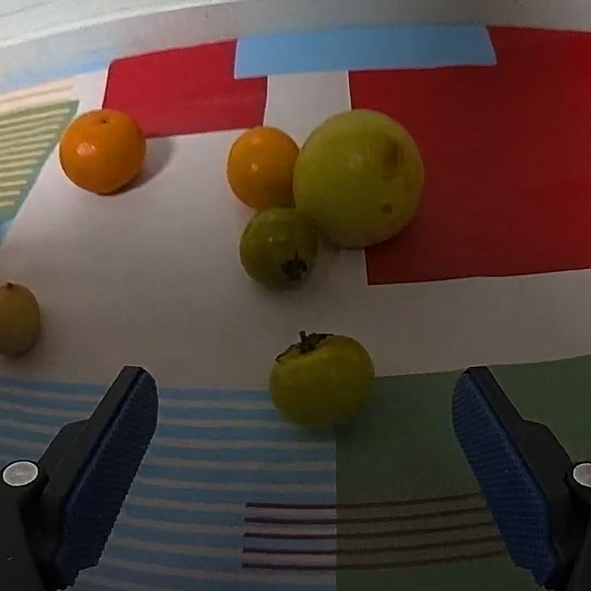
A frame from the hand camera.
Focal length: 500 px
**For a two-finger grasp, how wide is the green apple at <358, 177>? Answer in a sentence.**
The width of the green apple at <358, 177> is 4.5 centimetres.

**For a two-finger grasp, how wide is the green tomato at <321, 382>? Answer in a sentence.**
The width of the green tomato at <321, 382> is 2.8 centimetres.

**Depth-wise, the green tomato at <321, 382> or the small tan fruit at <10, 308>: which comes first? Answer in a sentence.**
Of the green tomato at <321, 382> and the small tan fruit at <10, 308>, the shallower in depth is the green tomato.

